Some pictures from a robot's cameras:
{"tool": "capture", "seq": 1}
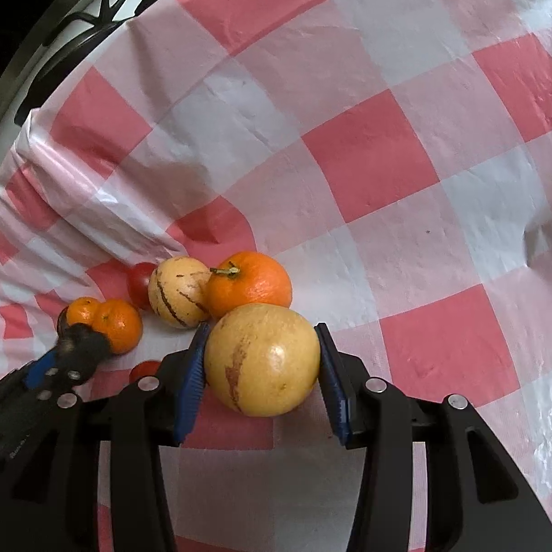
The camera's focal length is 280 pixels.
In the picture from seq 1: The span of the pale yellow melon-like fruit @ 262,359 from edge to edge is 41 millimeters.
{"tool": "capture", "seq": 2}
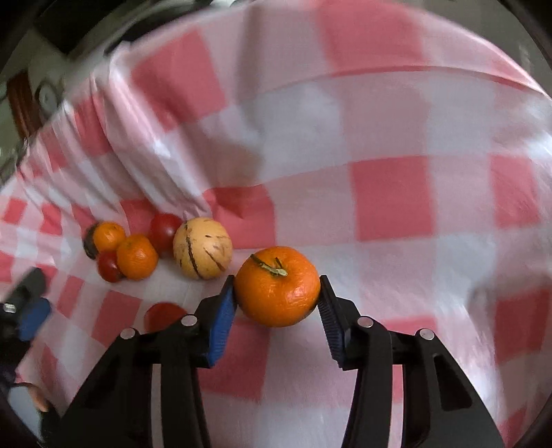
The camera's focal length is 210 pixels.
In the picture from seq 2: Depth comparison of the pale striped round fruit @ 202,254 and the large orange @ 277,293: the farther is the pale striped round fruit.
